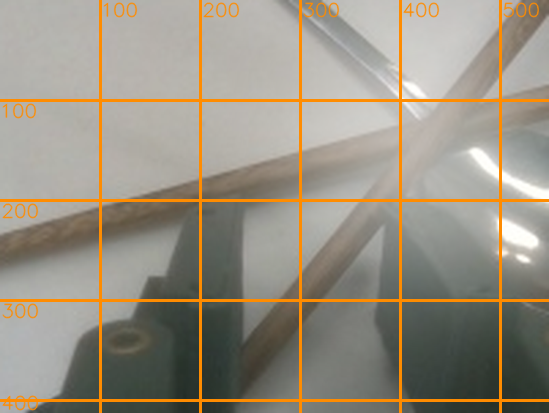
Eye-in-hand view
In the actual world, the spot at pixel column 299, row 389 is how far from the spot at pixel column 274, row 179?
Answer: About 0.043 m.
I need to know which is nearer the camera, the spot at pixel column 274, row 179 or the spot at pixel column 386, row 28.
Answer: That's the spot at pixel column 274, row 179.
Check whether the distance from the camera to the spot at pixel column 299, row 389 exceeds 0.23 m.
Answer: no
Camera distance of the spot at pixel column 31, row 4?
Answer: Somewhere near 0.155 m.
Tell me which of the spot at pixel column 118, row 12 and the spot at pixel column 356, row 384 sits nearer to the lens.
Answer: The spot at pixel column 356, row 384 is nearer the lens.
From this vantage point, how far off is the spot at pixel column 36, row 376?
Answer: Roughly 0.108 m from the viewpoint.
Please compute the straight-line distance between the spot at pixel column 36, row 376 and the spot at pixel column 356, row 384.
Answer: approx 0.058 m
